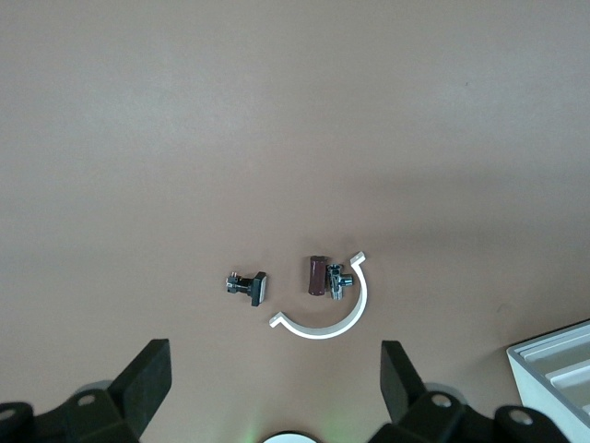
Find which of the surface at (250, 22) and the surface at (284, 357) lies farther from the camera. surface at (284, 357)
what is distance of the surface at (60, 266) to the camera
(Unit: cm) 60.5
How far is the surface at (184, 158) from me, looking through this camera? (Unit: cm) 56.4
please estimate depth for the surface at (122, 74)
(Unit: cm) 53.5
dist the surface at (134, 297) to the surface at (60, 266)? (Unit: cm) 13.4
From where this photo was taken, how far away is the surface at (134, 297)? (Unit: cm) 61.8
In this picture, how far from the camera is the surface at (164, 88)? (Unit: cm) 54.0
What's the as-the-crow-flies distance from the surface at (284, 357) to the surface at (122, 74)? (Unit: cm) 53.7
